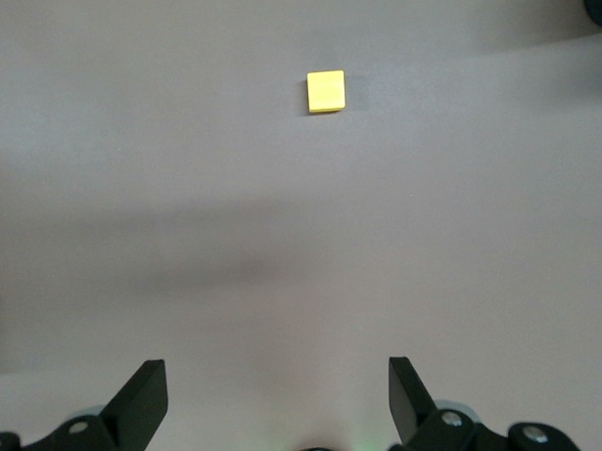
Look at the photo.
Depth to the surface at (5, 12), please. ~543 millimetres.
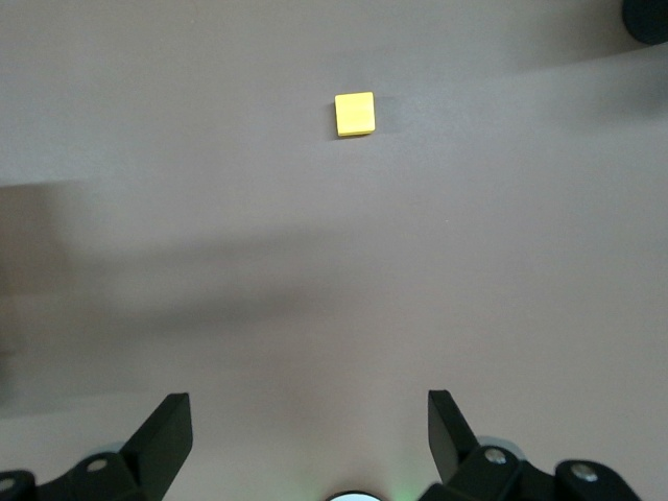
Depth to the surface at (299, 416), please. ~667 millimetres.
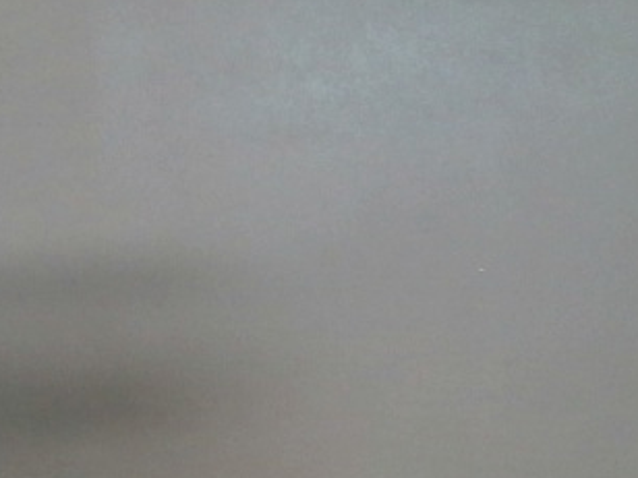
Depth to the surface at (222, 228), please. ~598 millimetres.
